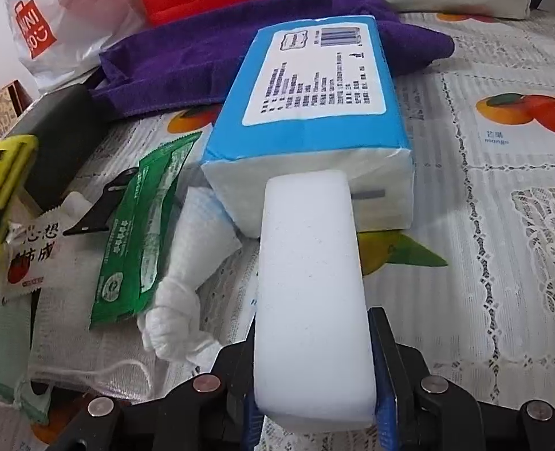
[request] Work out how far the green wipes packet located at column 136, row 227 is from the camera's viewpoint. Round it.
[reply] Its depth is about 18 centimetres.
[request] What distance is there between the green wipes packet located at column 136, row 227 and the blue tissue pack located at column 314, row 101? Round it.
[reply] Roughly 11 centimetres.
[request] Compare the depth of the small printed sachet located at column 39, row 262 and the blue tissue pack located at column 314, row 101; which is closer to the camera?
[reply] Pretty sure it's the blue tissue pack.
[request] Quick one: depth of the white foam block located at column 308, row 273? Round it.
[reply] I'd estimate 10 centimetres.
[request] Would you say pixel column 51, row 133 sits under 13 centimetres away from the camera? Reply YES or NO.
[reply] NO
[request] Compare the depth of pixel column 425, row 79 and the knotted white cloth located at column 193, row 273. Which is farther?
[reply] The farther one is pixel column 425, row 79.
